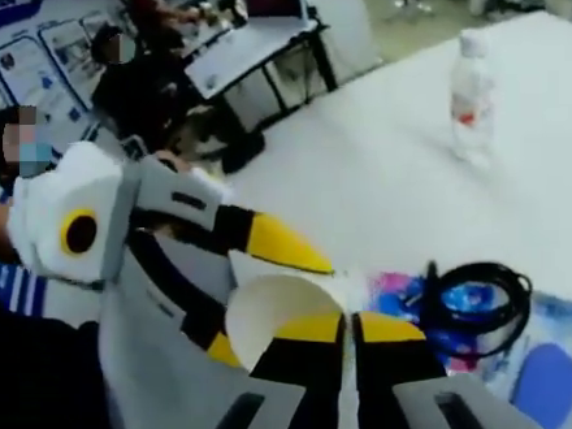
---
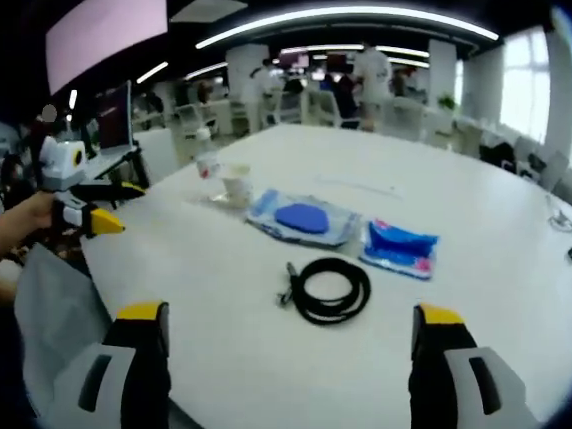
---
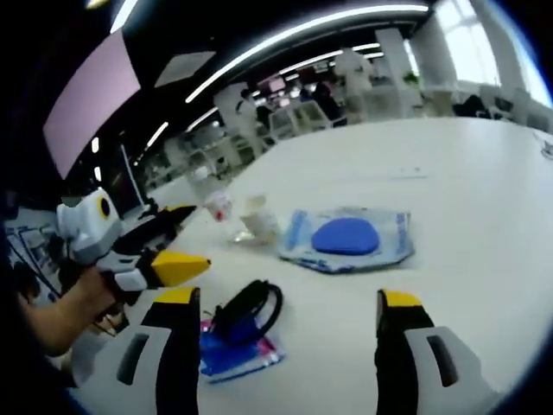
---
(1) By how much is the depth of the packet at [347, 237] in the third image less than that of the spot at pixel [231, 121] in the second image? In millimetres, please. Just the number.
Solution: 3476
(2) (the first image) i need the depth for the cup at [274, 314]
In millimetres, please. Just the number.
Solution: 134
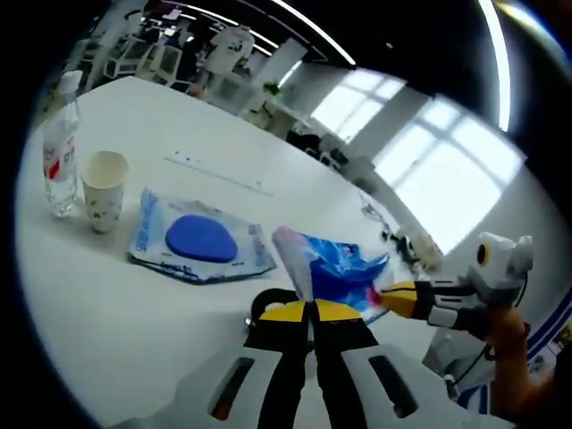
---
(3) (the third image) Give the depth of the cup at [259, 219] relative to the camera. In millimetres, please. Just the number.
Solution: 314
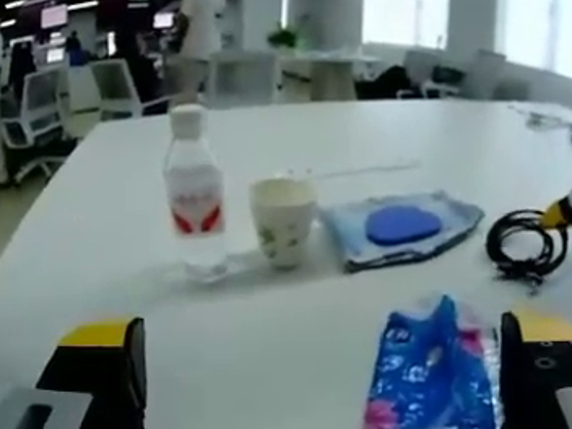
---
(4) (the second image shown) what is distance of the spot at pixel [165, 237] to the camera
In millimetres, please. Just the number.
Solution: 402
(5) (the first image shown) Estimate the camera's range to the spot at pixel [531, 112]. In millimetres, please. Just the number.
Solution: 293
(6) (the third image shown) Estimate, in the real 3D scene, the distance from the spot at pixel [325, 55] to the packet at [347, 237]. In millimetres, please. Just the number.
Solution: 5776
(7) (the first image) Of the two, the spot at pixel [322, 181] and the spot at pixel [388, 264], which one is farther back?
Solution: spot at pixel [322, 181]
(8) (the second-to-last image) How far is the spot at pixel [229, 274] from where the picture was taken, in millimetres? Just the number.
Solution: 231
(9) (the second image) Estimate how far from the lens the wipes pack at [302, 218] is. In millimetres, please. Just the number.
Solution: 404
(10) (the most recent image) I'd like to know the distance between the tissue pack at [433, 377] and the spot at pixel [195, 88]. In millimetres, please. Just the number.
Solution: 2497
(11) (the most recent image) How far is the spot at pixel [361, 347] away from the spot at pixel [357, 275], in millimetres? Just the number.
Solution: 99
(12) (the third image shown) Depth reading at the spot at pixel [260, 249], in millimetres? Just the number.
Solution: 351
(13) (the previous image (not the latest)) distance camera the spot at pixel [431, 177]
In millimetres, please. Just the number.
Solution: 2003
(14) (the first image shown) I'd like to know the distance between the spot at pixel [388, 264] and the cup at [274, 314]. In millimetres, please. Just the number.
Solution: 198
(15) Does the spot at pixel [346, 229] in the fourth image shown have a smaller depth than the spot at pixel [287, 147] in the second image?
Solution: Yes.
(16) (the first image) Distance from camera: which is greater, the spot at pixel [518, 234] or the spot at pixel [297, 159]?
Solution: spot at pixel [297, 159]
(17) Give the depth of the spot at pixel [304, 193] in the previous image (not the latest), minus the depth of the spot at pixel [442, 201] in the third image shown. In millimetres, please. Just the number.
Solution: 392
